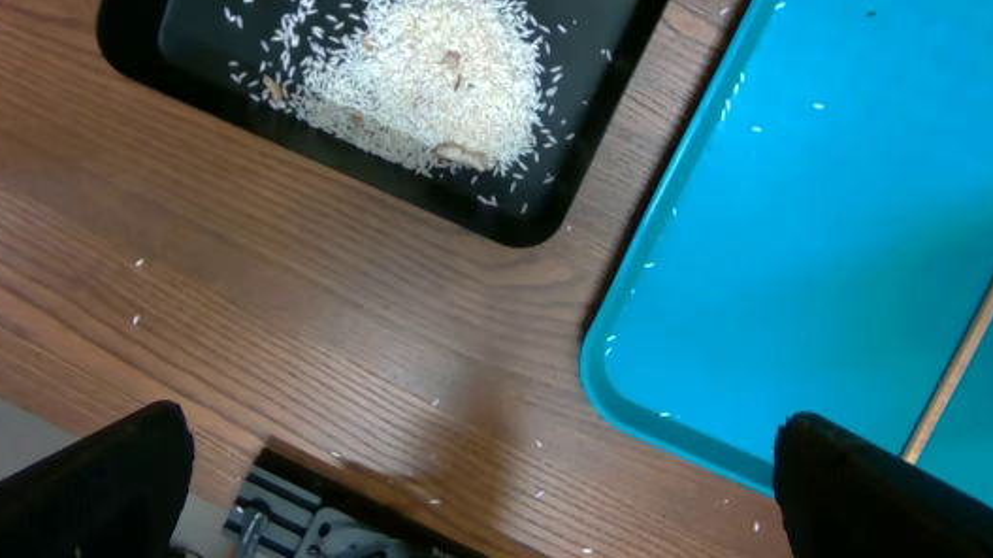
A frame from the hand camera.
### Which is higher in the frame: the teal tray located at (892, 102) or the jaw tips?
the teal tray located at (892, 102)

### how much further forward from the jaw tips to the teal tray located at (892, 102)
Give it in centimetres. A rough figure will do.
26

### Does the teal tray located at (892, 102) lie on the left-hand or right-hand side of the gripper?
right

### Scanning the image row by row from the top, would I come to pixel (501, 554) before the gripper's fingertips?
no

